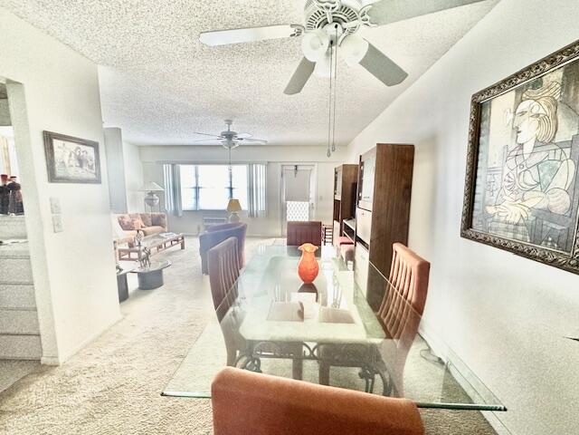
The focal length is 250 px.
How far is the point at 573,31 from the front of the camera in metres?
1.01

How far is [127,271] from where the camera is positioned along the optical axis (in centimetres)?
302

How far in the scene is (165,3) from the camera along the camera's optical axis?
141 centimetres

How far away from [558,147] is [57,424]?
286 cm

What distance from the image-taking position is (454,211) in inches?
71.0

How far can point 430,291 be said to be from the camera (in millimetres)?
2115

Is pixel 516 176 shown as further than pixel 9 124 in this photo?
No

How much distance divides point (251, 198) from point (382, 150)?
15.0ft

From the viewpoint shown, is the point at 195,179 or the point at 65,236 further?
the point at 195,179

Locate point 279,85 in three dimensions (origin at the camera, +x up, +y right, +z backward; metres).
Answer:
(1.36, -0.11, -2.55)

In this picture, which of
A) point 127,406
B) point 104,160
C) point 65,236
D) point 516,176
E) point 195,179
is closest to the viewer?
point 516,176

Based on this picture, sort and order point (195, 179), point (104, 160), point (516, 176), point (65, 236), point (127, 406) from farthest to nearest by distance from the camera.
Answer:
point (195, 179), point (104, 160), point (65, 236), point (127, 406), point (516, 176)

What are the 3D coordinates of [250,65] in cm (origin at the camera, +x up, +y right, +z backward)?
(131, -34, -213)

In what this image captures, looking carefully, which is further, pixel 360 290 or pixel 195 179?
pixel 195 179

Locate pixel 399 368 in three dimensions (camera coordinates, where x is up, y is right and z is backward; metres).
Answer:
(-0.74, 0.54, -1.20)

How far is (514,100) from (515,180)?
41cm

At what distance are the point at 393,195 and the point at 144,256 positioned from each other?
11.5 feet

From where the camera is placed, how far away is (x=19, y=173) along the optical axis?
1670 mm

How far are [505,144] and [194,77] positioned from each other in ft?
8.24

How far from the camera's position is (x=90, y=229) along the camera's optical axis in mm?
2137

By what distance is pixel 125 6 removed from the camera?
4.73 ft

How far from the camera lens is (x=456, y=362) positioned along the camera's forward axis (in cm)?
116

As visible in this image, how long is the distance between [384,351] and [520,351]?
26.6 inches
